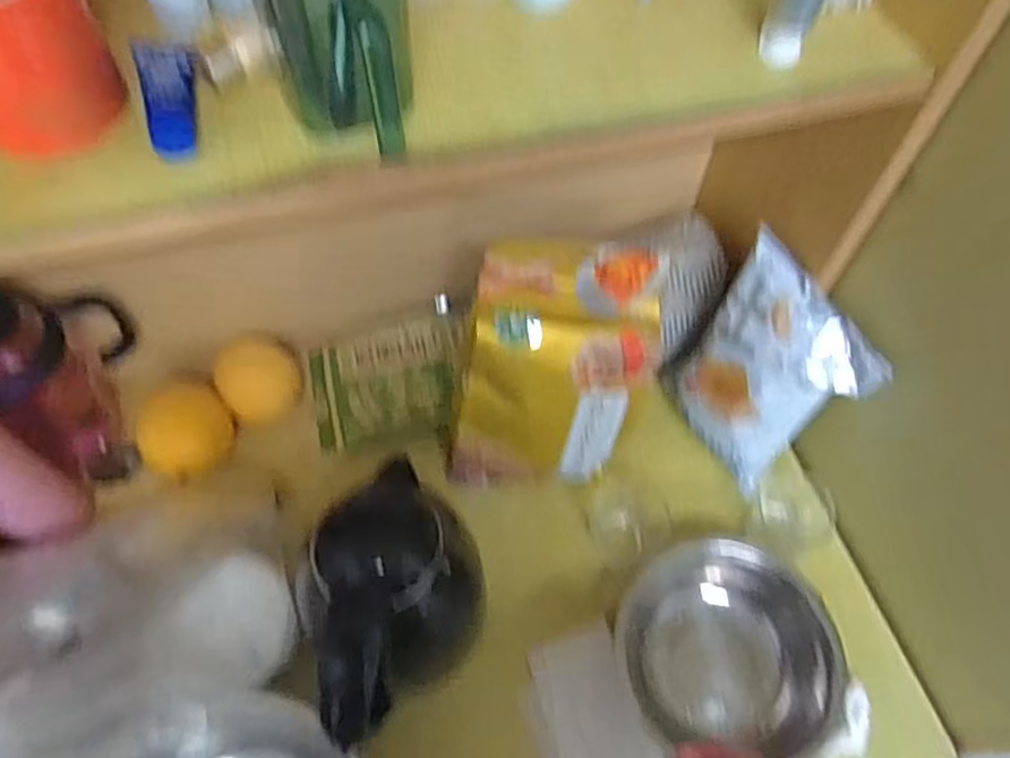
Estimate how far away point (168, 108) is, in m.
0.399
